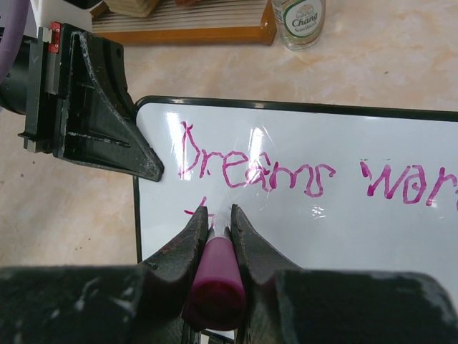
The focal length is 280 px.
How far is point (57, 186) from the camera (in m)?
0.438
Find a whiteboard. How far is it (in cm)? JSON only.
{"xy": [346, 191], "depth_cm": 18.4}
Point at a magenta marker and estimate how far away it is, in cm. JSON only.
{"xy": [215, 306], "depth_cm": 7.5}
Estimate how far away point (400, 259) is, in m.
0.181
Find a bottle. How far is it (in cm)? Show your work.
Position in the image: (299, 18)
Edges: (277, 25), (323, 25)
Apparent size = 323 − 277 = 46 px
Physical size ≈ 5.8 cm
Depth = focal length × physical size ÷ apparent size = 280 × 5.8 ÷ 46 = 35.3 cm
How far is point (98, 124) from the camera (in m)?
0.228
